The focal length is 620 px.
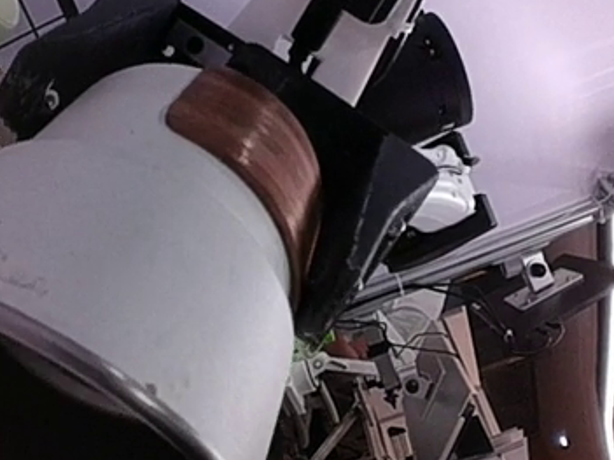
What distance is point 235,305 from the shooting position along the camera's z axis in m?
0.08

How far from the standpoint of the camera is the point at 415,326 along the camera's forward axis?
3.335 feet

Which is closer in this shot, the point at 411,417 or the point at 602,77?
the point at 602,77

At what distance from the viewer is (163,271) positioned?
76 millimetres

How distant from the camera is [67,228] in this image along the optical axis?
71 millimetres

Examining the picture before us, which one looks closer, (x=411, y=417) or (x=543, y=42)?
(x=543, y=42)

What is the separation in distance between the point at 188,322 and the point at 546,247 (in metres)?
0.96

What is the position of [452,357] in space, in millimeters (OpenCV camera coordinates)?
(250, 220, 1033)

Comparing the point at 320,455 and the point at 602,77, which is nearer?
the point at 602,77

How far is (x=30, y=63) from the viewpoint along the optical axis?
4.95 inches

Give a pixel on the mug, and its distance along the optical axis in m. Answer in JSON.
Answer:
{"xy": [107, 263], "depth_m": 0.070}

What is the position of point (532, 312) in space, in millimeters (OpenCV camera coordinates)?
(336, 124, 877)

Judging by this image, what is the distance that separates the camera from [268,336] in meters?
0.09

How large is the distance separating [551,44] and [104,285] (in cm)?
80.8

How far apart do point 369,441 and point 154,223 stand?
396.7 cm

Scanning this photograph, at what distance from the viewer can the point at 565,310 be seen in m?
0.84

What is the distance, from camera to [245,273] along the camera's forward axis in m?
0.09

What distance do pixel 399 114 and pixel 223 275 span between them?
0.20 m
